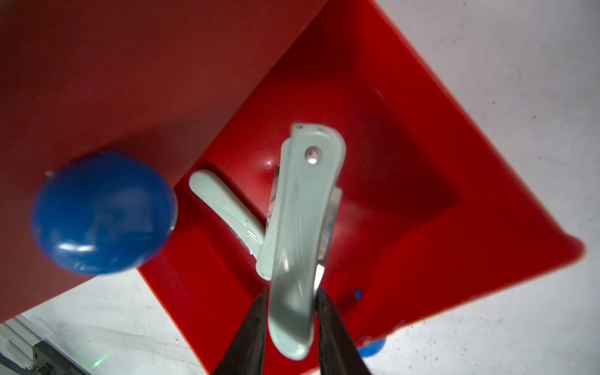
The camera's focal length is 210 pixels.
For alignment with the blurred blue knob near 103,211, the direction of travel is left.
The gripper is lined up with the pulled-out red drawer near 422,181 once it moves 8.0 centimeters to the right and 3.2 centimeters up.
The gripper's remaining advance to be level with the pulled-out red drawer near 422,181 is 5.7 centimeters.
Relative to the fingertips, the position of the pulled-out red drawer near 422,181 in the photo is higher.
